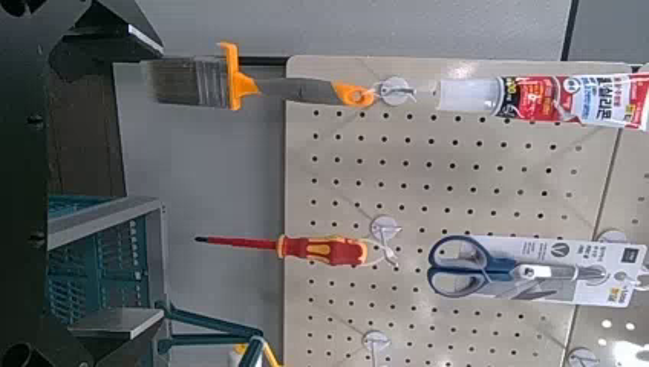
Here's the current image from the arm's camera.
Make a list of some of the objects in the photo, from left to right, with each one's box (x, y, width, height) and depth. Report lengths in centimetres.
- orange gray paintbrush: [144, 43, 231, 67], 33.9 cm
- red screwdriver: [194, 235, 173, 31], 35.9 cm
- beige pegboard: [285, 57, 343, 310], 41.6 cm
- white pegboard hook: [363, 330, 27, 37], 47.2 cm
- white pegboard hook: [366, 216, 37, 52], 43.5 cm
- white pegboard hook: [373, 76, 43, 30], 39.5 cm
- blue scissors: [427, 235, 179, 63], 35.9 cm
- beige pegboard: [571, 130, 78, 237], 44.1 cm
- white pegboard hook: [597, 229, 52, 63], 41.6 cm

